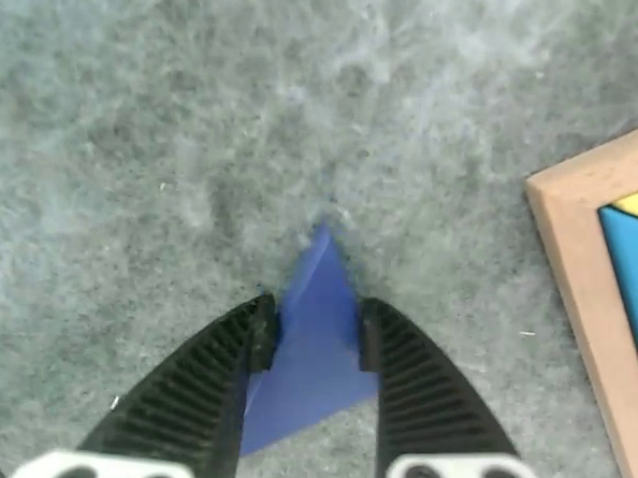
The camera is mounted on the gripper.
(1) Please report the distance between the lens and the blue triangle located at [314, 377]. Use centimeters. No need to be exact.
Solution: approximately 12cm
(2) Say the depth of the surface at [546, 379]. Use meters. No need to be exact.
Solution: approximately 0.13m
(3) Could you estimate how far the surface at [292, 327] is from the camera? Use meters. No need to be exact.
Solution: approximately 0.12m
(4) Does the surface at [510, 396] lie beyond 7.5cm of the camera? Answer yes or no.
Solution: yes
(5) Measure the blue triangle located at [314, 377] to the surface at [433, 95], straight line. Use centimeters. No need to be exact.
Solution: approximately 7cm
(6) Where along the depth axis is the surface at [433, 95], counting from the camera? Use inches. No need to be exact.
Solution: approximately 4in
